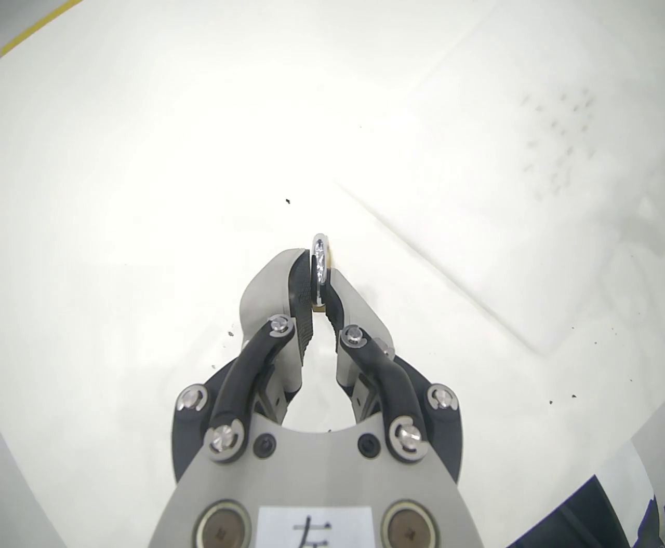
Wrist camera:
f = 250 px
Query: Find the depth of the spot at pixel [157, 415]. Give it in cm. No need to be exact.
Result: ~17 cm
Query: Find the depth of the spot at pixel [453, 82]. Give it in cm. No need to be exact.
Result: ~19 cm
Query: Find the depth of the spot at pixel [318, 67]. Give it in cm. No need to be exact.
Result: ~19 cm
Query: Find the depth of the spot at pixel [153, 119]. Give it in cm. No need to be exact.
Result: ~18 cm
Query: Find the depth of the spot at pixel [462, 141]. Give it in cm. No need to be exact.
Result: ~18 cm
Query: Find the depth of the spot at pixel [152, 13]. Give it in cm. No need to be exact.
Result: ~19 cm
